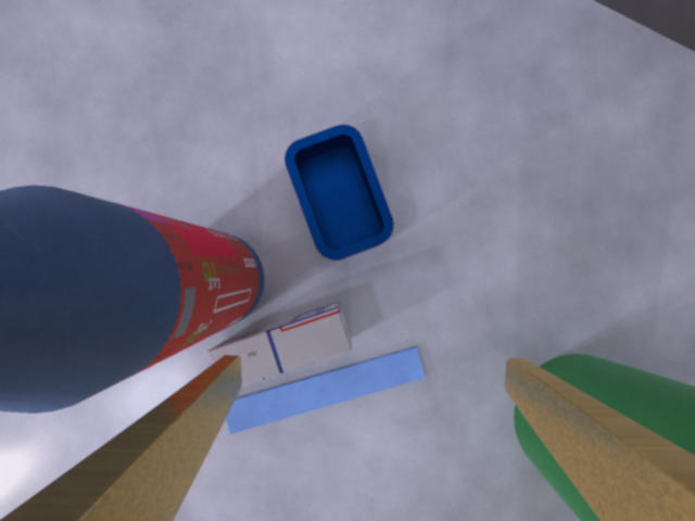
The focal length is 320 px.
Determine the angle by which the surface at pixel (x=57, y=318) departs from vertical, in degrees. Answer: 27
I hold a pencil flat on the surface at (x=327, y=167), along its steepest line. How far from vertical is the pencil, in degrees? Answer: 90
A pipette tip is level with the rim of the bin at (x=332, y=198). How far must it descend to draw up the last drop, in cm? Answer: 2
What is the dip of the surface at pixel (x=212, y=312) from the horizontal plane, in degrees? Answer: 90
